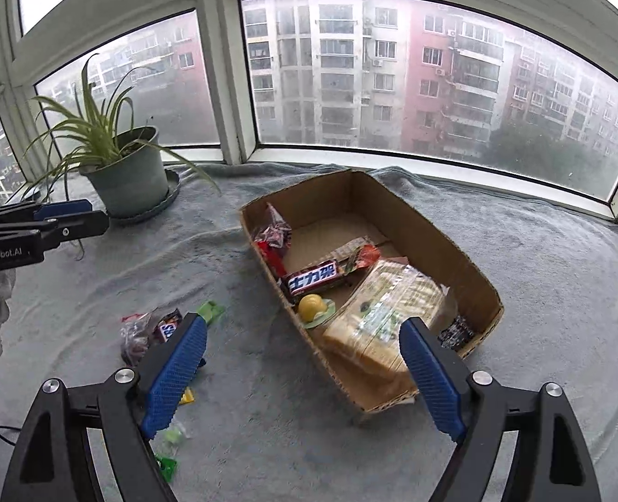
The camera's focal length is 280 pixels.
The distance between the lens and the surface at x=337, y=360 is 234 millimetres.
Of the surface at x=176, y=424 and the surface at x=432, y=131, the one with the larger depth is the surface at x=432, y=131.
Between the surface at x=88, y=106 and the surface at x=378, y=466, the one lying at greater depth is the surface at x=88, y=106.
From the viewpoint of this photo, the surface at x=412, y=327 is 100 millimetres away.
